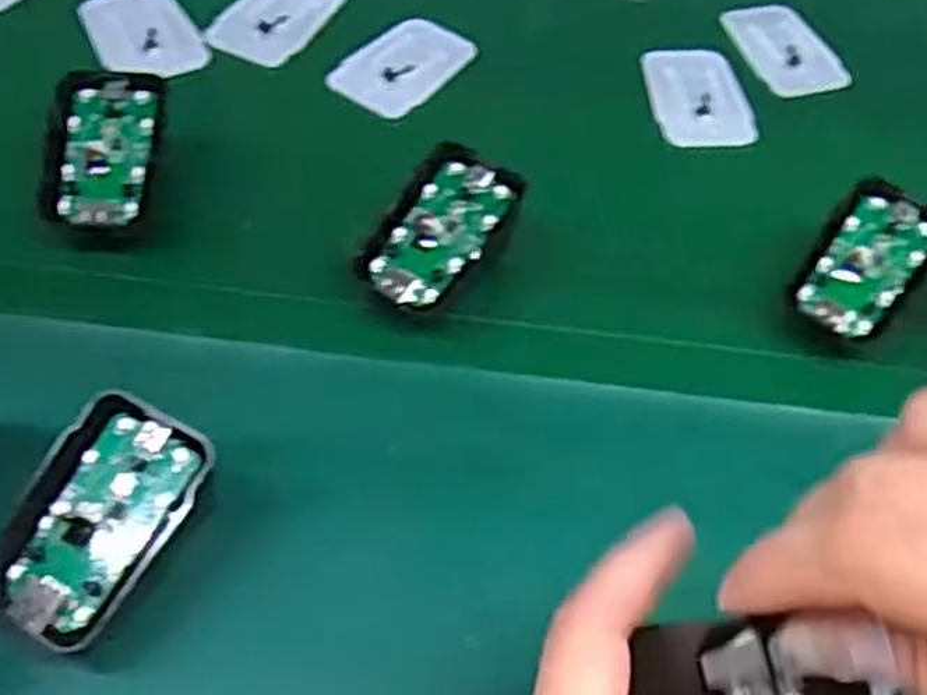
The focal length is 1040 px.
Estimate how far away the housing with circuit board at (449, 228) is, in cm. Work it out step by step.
Edges: (490, 164), (389, 307)
Real span: about 6.7 cm
Span in the image = sqrt((490 - 389)^2 + (307 - 164)^2) = 175 px
Depth = focal length * real span / span in the image = 1040 * 6.7 / 175 = 39.8 cm
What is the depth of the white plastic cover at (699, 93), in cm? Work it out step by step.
Edges: (642, 55), (757, 140)
Real span: about 6.8 cm
Span in the image = sqrt((757 - 642)^2 + (140 - 55)^2) = 143 px
Depth = focal length * real span / span in the image = 1040 * 6.8 / 143 = 49.5 cm
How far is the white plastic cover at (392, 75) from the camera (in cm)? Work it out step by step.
Edges: (351, 102), (455, 32)
Real span: about 6.0 cm
Span in the image = sqrt((455 - 351)^2 + (102 - 32)^2) = 125 px
Depth = focal length * real span / span in the image = 1040 * 6.0 / 125 = 49.9 cm
